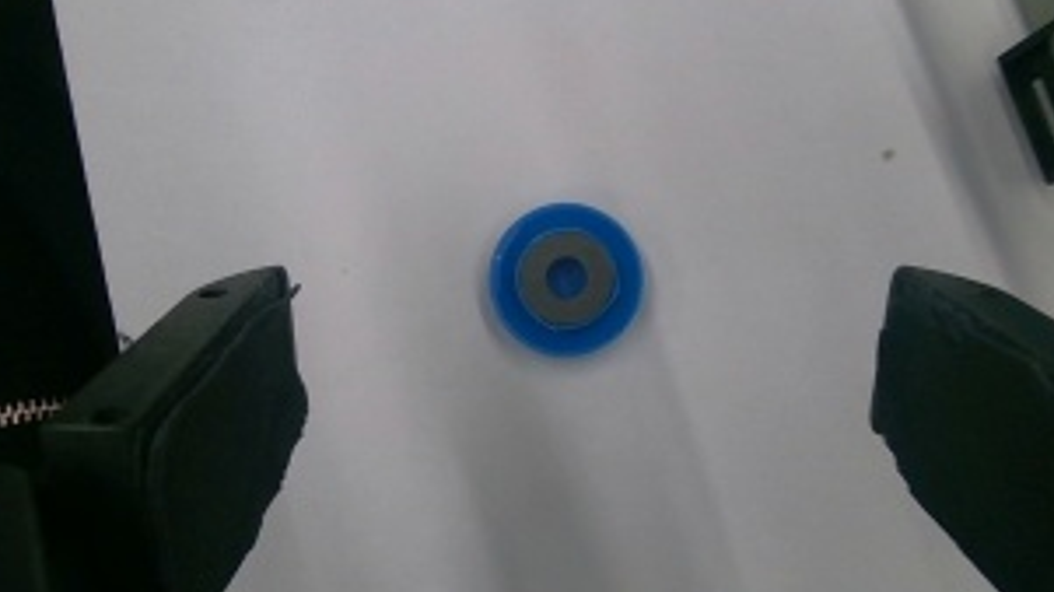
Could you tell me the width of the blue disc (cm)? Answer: Maybe 2.9 cm.
